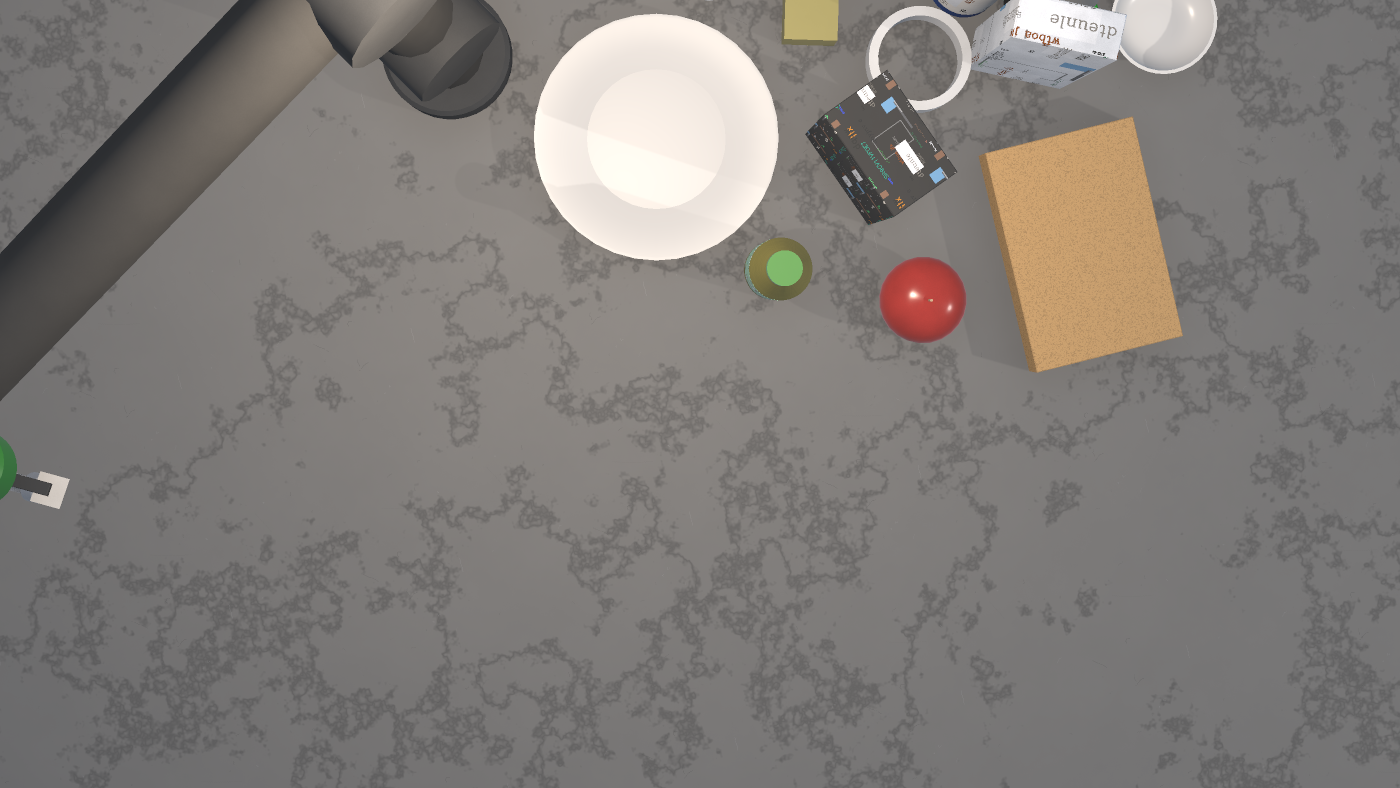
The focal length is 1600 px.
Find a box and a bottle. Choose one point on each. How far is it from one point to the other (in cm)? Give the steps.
Box: at (1047, 41), depth ≈ 128.0 cm
Bottle: at (778, 269), depth ≈ 133.9 cm
Difference across the image ≈ 27.7 cm
Depth difference = 133.9 − 128.0 = 5.9 cm
Distance = √(difference across the image² + depth difference²) = √(27.7² + 5.9²) = 28.3 cm
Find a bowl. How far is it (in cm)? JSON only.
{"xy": [1166, 32], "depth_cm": 146.1}
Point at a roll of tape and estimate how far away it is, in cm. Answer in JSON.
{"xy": [950, 31], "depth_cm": 144.3}
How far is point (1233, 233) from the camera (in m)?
1.48
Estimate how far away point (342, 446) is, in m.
1.47
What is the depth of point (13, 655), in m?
1.47
